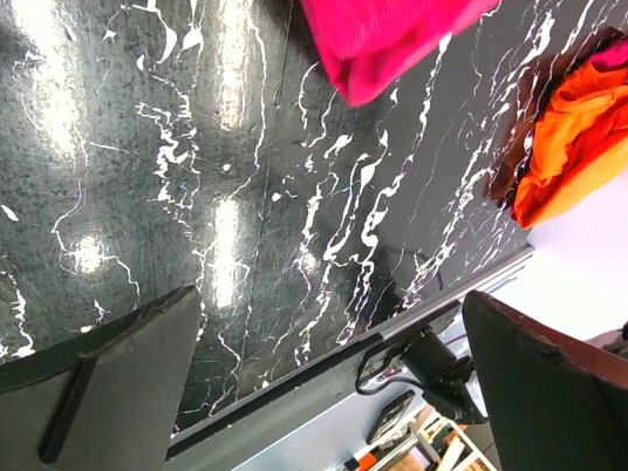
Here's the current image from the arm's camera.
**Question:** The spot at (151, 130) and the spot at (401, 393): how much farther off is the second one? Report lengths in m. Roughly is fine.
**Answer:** about 0.64 m

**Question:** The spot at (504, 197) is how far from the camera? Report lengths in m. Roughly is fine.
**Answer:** about 0.54 m

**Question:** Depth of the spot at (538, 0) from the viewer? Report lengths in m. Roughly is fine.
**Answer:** about 0.33 m

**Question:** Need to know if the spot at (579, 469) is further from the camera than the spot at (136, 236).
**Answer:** no

